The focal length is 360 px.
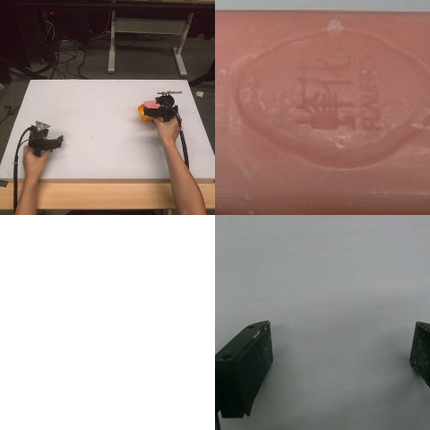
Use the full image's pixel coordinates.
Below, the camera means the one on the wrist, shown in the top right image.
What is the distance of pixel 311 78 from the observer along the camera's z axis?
8.0 centimetres

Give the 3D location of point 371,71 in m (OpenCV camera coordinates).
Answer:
(0.011, -0.008, 0.082)

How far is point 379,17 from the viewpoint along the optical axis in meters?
0.09

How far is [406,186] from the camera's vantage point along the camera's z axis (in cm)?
7.2

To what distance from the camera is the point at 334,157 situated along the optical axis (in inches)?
2.87

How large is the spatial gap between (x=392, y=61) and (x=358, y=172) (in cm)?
2.7

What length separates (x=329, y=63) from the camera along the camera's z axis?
0.270 feet

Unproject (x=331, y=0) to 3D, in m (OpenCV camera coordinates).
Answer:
(0.005, -0.062, 0.208)

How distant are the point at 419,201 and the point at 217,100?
4.7cm

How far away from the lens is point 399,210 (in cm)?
7.1

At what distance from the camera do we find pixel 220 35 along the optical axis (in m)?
0.09

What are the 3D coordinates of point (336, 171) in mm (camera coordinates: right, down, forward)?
(3, 13, 72)

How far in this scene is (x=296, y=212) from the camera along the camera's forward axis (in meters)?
0.07

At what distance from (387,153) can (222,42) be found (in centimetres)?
4.6

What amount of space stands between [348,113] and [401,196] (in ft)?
0.06

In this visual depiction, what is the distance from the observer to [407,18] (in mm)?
89
